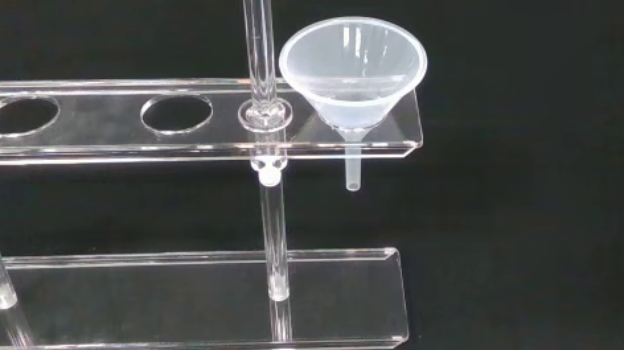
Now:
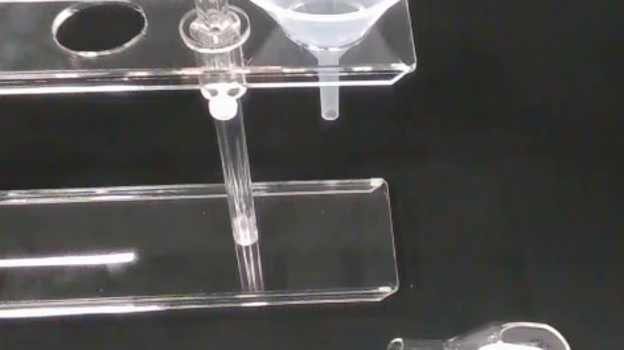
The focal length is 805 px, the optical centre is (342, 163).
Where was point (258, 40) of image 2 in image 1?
[299, 123]
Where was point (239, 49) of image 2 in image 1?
[284, 130]
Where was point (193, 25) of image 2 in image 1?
[248, 112]
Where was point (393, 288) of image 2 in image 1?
[404, 338]
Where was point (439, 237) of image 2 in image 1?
[443, 296]
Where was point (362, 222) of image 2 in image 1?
[378, 283]
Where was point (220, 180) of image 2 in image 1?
[259, 247]
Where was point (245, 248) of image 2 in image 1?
[277, 303]
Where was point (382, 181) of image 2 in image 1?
[395, 250]
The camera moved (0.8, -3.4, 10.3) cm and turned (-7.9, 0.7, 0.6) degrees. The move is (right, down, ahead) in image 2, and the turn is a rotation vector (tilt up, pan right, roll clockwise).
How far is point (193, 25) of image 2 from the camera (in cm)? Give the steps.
Match in image 1: (248, 112)
Lens distortion: small
Without the rotation = (248, 112) rotated by (7.9, -0.7, -0.6) degrees = (235, 0)
Parallax in x = 235 - 193 = 42 px
Pixels from centre = 235 - 342 = -107 px
Depth = (focal length × move right - pixels from centre × move ahead) / parallax = (805 × 0.8 - (-107) × 10.3) / 42 = (644 - (-1102.1)) / 42 = 1746.1 / 42 = 41.6 cm
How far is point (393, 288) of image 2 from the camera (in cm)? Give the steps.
Match in image 1: (404, 338)
Lens distortion: small
Without the rotation = (404, 338) rotated by (7.9, -0.7, -0.6) degrees = (394, 224)
Parallax in y = 224 - 288 = -64 px
Pixels from centre = 224 - 163 = 61 px
Depth = (focal length × move down - pixels from centre × move ahead) / parallax = (805 × (-3.4) - 61 × 10.3) / (-64) = (-2737 - 628.3) / (-64) = -3365.3 / (-64) = 52.6 cm
